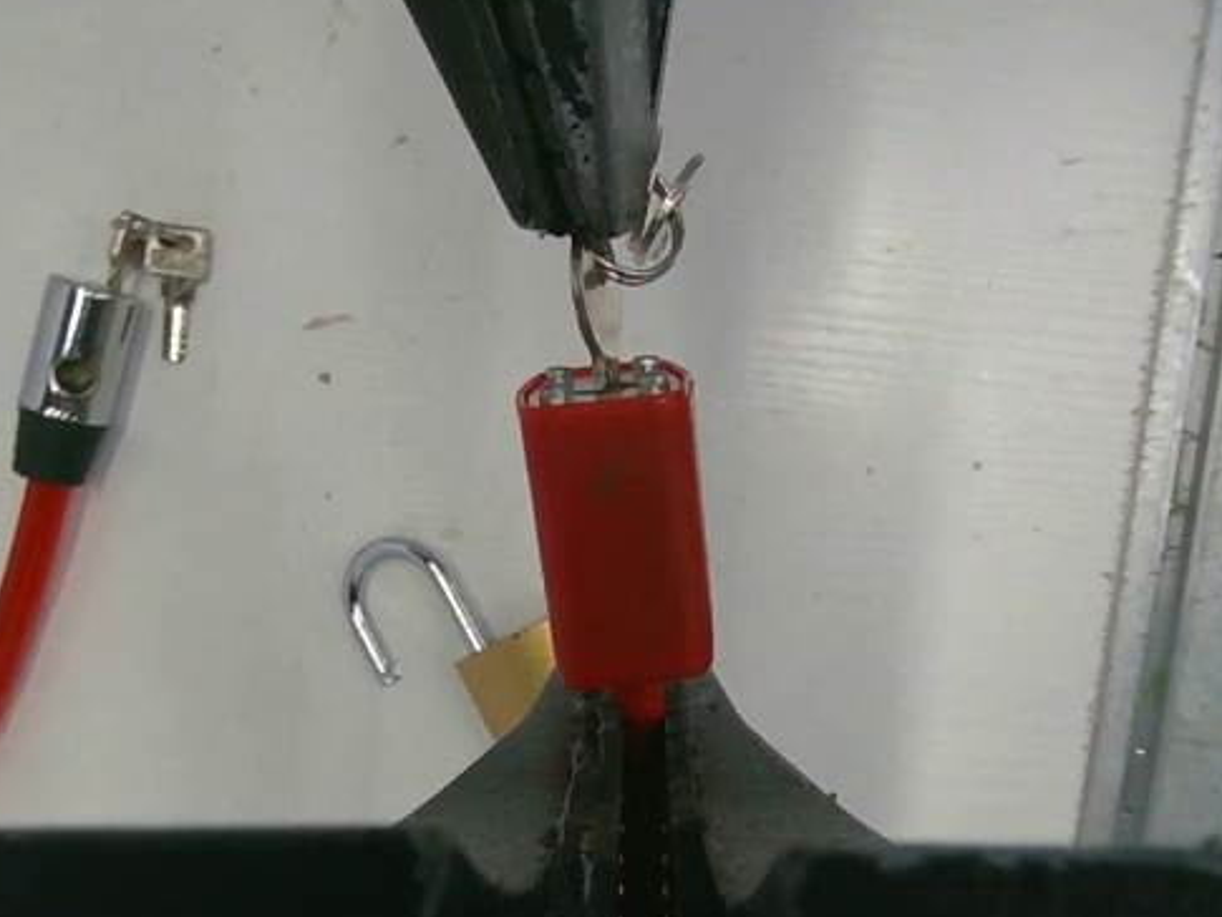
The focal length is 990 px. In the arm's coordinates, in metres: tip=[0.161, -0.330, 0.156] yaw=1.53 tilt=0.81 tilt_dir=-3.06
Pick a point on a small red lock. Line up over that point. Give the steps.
Small red lock: at (613, 474)
Spot straight below the gripper: (713, 571)
Error right in the picture ≈ 0.004 m
Error up in the picture ≈ 0.028 m
Picture right, in the arm's axes = (cos(yaw), sin(yaw)) = (cos(1.53), sin(1.53)) = (0.041, 0.999)
Picture up, in the arm's axes = (-sin(yaw), cos(yaw)) = (-0.999, 0.041)
Move = error right * picture right + error up * picture up = 0.004 * (0.041, 0.999) + 0.028 * (-0.999, 0.041) = (-0.028, 0.005) m
Goal = tip + move = (0.161, -0.330) + (-0.028, 0.005) = (0.133, -0.325) m
Distance to move = sqrt((-0.028)^2 + 0.005^2) = 0.028 m
Already lined up (within 0.02 m)? 0.028 >= 0.02, so no
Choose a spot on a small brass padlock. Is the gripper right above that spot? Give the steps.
Small brass padlock: at (507, 671)
Spot straight below the gripper: (713, 571)
Error right in the picture ≈ -0.058 m
Error up in the picture ≈ -0.028 m
Picture right, in the arm's axes = (cos(yaw), sin(yaw)) = (cos(1.53), sin(1.53)) = (0.041, 0.999)
Picture up, in the arm's axes = (-sin(yaw), cos(yaw)) = (-0.999, 0.041)
Move = error right * picture right + error up * picture up = -0.058 * (0.041, 0.999) + (-0.028) * (-0.999, 0.041) = (0.026, -0.059) m
Goal = tip + move = (0.161, -0.330) + (0.026, -0.059) = (0.187, -0.389) m
Distance to move = sqrt(0.026^2 + (-0.059)^2) = 0.064 m
Lined up (within 0.02 m)? 0.064 >= 0.02, so no
